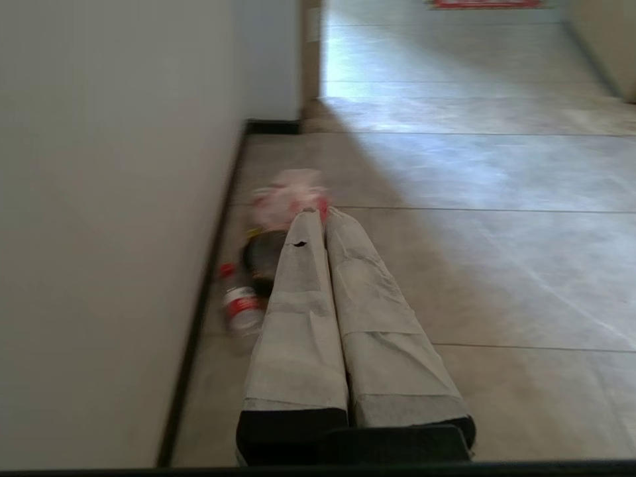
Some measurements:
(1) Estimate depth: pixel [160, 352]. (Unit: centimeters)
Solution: 68.7 cm.
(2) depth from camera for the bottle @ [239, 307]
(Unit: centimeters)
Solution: 85.7 cm.
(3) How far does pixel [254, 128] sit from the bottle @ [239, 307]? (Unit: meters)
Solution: 0.744 m.
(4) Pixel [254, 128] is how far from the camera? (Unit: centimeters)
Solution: 140.6 cm.
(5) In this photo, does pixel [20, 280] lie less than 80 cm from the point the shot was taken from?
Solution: Yep.
